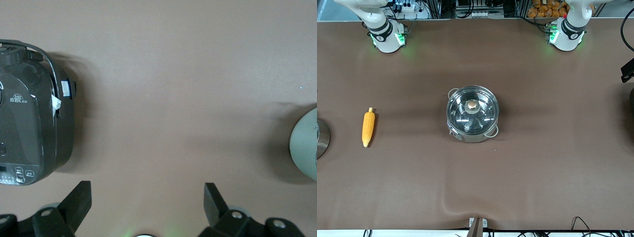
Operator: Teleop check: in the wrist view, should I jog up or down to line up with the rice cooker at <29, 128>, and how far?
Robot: up: 1.4 cm
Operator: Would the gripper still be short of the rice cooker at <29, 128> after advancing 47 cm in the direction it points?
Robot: no
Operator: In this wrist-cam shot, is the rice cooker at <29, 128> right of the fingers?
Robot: no
